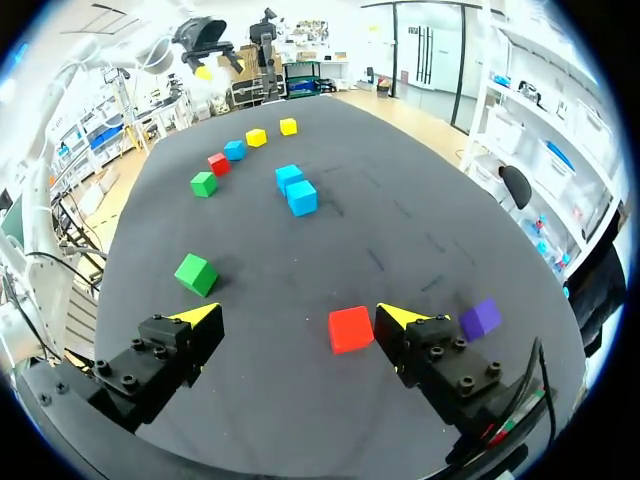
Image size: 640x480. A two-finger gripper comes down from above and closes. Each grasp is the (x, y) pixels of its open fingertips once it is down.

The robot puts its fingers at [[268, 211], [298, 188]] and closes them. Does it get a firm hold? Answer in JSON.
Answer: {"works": false, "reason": "slips"}

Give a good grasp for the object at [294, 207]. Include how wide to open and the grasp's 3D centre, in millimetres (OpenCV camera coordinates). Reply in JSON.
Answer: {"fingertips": [[282, 209], [320, 197]], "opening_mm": 54, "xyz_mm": [-7, -40, 274]}

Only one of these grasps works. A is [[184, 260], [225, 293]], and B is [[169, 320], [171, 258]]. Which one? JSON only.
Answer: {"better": "A", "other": "misses"}

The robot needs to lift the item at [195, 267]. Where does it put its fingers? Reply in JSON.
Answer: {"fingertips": [[198, 250], [198, 315]]}

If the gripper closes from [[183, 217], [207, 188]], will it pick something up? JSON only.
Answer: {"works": false, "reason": "finger_hits_object"}

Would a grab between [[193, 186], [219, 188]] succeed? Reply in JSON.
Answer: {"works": true}

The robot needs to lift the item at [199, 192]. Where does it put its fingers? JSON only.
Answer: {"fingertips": [[193, 202], [217, 175]]}

